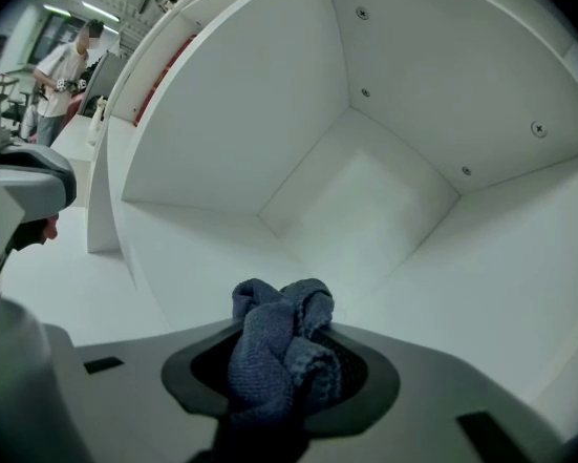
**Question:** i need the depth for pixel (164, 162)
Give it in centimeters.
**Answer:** It's roughly 11.7 cm from the lens.

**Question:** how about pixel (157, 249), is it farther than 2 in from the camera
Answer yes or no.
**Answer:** Yes.

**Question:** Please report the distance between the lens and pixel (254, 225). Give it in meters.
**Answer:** 0.285 m from the camera.

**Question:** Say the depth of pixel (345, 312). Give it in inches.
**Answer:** Estimated at 10.2 in.

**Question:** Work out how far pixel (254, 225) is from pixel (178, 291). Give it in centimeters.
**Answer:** Somewhere around 19.2 cm.

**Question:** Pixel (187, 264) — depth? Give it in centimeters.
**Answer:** It's roughly 12.7 cm from the lens.

